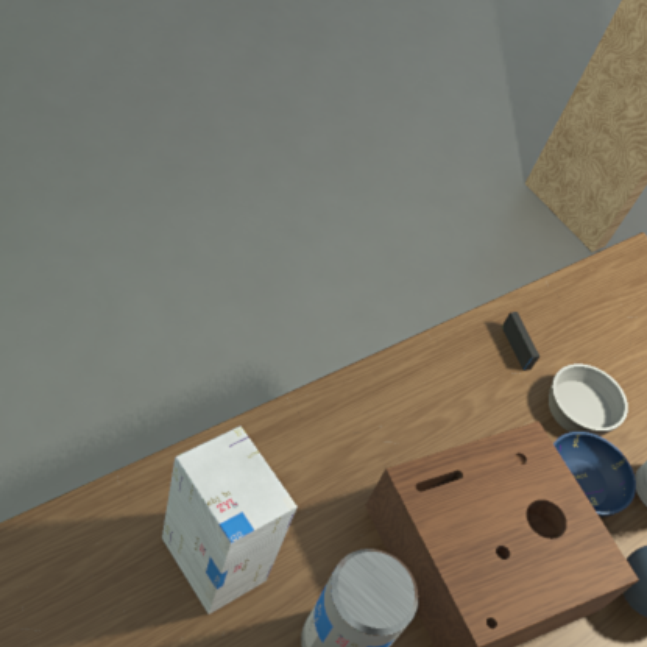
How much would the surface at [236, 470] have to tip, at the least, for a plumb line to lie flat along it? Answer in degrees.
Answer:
~90 degrees
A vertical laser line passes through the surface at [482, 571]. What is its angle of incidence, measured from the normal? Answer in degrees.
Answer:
~0 degrees
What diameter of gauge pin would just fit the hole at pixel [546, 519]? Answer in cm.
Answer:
~3.7 cm
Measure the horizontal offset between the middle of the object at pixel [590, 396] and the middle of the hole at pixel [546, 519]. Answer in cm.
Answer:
~19.7 cm
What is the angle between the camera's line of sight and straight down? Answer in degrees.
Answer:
~40 degrees
